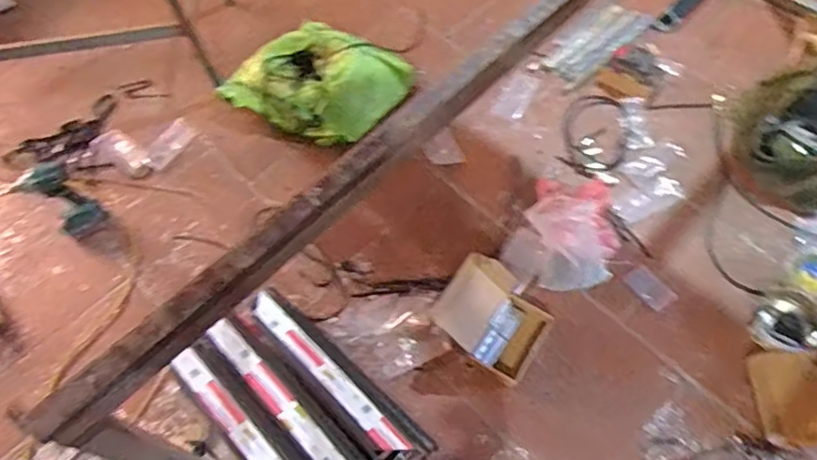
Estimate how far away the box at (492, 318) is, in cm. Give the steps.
Edges: (447, 285), (538, 349)
True size ≈ 25.9 cm
Size in pixels = √((538 - 447)² + (349 - 285)²) = 111 px
Focal length ≈ 640 px
Distance = focal length × true size / size in pixels = 640 × 25.9 / 111 = 149.3 cm
